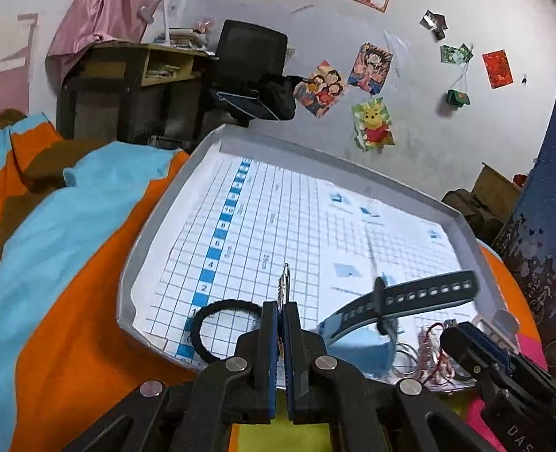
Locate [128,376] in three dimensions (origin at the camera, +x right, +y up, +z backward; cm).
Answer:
(-9.0, -8.9, -12.6)

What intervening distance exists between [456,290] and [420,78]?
2155 mm

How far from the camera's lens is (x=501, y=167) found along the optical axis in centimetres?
190.4

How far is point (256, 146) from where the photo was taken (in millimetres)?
303

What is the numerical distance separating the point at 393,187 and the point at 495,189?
1.34 meters

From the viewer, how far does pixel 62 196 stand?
0.867ft

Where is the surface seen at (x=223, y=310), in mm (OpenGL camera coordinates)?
(-35, -54, -168)

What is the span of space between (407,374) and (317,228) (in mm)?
151

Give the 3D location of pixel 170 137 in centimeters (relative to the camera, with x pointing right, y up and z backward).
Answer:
(-81.8, 68.4, -189.0)

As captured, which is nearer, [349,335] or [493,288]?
[349,335]

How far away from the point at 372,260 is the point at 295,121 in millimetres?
1821

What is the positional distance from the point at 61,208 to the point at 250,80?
141.7 cm

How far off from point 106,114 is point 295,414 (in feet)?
3.49

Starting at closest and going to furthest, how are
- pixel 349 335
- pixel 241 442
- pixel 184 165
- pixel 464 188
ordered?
pixel 241 442 < pixel 349 335 < pixel 184 165 < pixel 464 188

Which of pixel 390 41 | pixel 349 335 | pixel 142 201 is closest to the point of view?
pixel 349 335

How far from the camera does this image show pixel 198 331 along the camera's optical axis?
0.490 feet

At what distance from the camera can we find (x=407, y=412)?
0.05 m

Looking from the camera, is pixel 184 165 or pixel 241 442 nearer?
pixel 241 442

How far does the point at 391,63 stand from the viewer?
160.3 cm

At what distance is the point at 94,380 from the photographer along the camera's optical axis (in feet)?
0.38

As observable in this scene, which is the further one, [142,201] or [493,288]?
[142,201]

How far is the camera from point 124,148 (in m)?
0.48

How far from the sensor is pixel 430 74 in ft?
5.26
